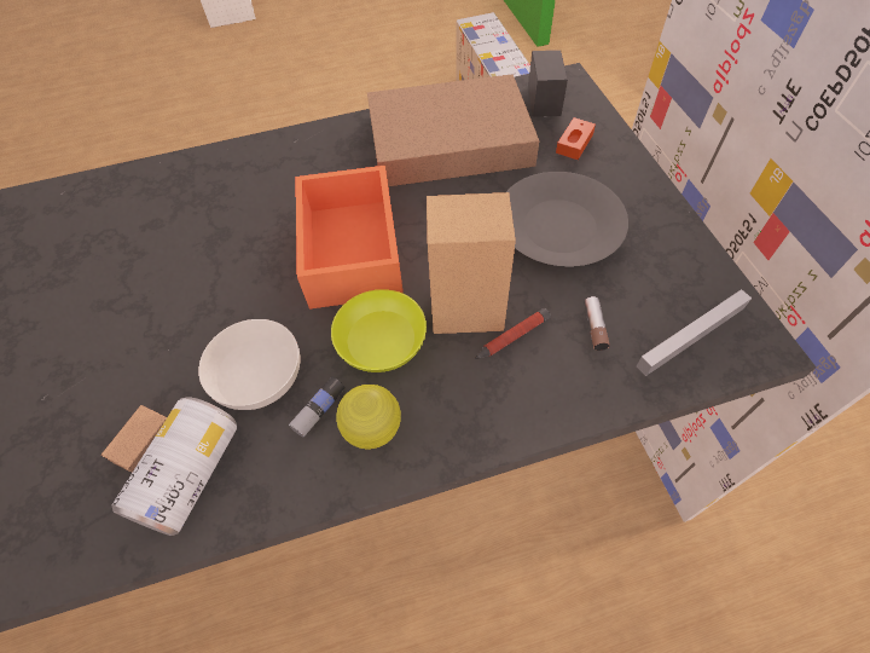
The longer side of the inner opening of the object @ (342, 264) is 153 millimeters.
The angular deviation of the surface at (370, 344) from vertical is 90°.
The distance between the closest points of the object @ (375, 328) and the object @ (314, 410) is 21 millimeters.
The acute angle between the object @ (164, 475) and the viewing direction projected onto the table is 22°.
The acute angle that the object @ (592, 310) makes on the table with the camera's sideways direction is 88°.
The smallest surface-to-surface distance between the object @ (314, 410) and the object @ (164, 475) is 53 millimeters.
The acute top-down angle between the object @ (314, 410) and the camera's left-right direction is 55°.
